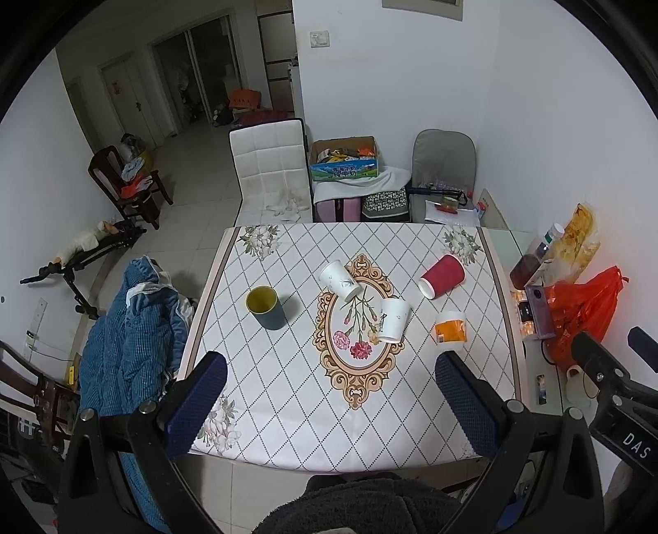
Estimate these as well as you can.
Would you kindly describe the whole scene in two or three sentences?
This is an indoor room with white walls, seen from above a table covered with a diamond-patterned, floral tablecloth. Several cups are on the table, some lying on their sides, and chairs stand on the far side with a box of packaged items nearby. Blue fabric is draped on the left, a plastic bag and bottles sit on the right, and a hallway with doors is visible in the background.

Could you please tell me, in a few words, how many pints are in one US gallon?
Eight pints

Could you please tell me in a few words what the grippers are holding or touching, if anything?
Nothing; they are empty.

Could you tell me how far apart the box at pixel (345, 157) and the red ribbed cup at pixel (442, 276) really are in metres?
0.911 metres

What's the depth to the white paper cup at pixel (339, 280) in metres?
0.592 metres

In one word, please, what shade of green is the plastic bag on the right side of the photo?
Red

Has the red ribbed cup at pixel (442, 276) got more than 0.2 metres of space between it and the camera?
yes

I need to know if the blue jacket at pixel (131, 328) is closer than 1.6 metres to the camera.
yes

